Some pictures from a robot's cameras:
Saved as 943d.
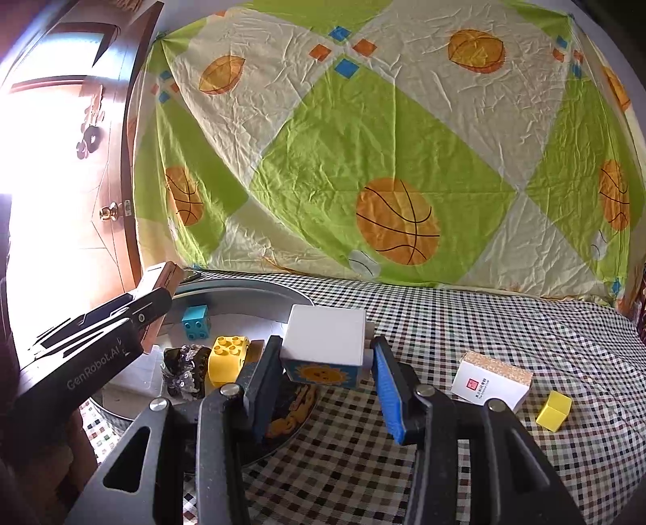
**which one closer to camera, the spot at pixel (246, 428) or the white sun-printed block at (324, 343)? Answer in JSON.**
{"result": "spot at pixel (246, 428)"}

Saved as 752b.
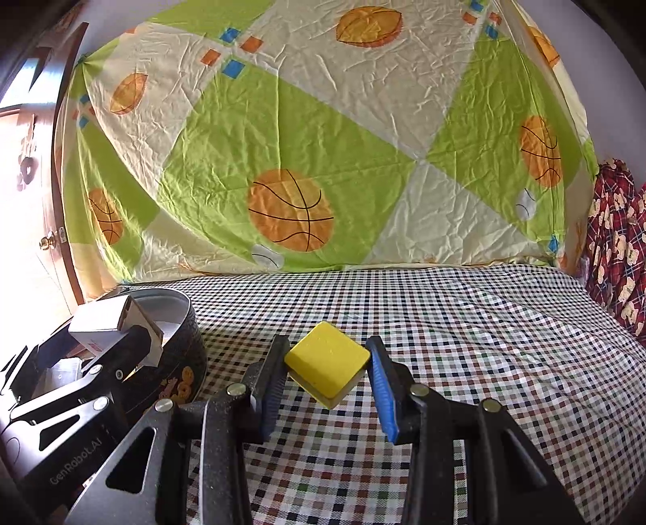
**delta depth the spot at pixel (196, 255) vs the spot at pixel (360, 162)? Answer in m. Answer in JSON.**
{"result_m": 0.113}

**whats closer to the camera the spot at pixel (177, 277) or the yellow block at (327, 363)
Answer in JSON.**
{"result": "yellow block at (327, 363)"}

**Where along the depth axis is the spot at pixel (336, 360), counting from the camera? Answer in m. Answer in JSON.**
{"result_m": 0.105}

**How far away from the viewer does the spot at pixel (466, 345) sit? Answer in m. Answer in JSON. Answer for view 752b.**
{"result_m": 0.244}

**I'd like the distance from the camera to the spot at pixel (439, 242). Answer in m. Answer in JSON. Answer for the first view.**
{"result_m": 0.416}

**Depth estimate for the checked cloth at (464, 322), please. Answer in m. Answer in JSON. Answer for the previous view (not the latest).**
{"result_m": 0.337}

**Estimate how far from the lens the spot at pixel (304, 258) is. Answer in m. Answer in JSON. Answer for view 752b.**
{"result_m": 0.483}

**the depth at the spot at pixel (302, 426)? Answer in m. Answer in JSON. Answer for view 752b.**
{"result_m": 0.179}

